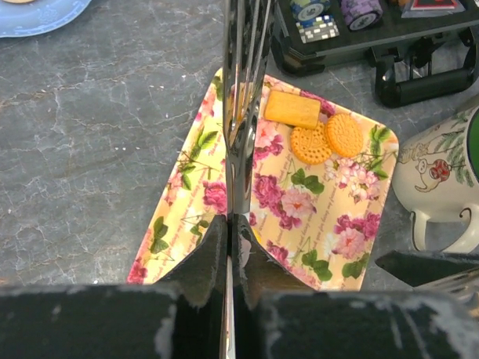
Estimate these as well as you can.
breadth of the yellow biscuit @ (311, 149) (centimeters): 3.9
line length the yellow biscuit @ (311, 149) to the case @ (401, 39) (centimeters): 14.6
